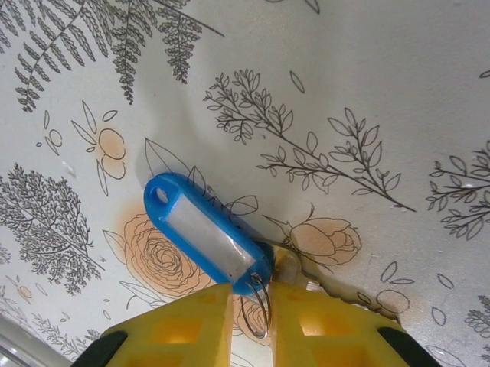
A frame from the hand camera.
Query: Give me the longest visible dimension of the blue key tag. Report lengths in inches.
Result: ~1.9 inches.
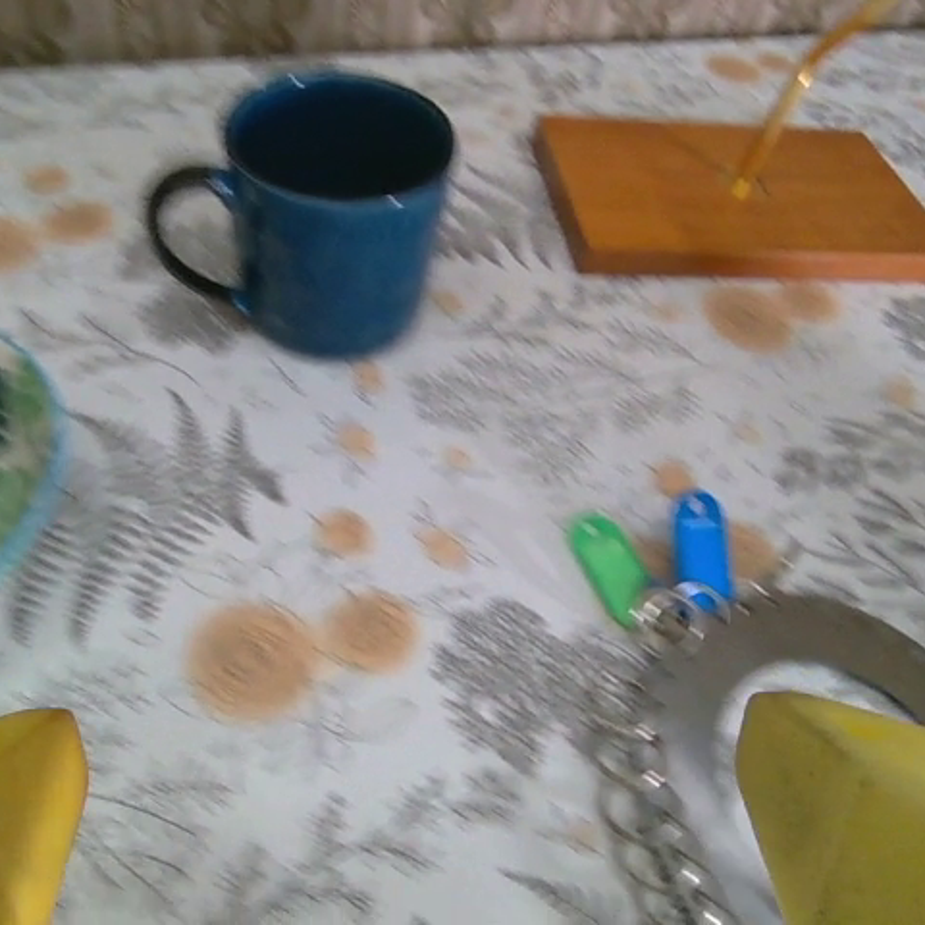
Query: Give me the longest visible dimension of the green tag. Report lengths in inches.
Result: ~1.5 inches.
